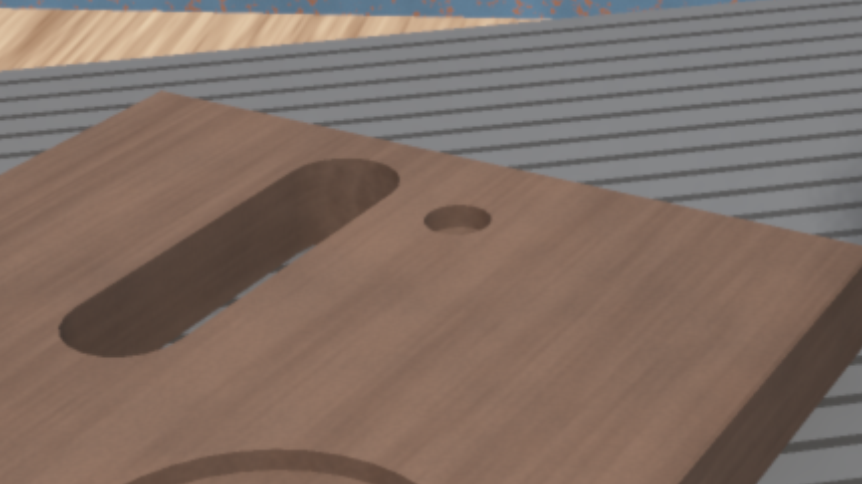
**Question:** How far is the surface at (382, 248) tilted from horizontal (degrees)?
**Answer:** 0°

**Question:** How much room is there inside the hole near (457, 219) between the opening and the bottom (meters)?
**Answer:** 0.004 meters

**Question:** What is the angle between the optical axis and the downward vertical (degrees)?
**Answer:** 63°

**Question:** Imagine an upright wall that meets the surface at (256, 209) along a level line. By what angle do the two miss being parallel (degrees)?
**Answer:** 1°

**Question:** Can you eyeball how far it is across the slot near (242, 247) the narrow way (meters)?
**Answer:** 0.021 meters

